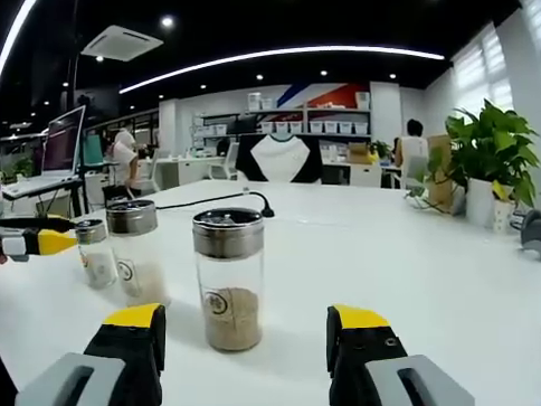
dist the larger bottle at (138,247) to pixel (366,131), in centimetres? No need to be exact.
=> 506 cm
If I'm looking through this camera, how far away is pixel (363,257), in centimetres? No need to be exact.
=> 37 cm
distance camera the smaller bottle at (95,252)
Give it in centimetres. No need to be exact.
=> 24 cm
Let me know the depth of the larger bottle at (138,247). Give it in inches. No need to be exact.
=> 8 in
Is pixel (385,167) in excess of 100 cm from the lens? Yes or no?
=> Yes
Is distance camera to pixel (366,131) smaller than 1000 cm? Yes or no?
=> Yes
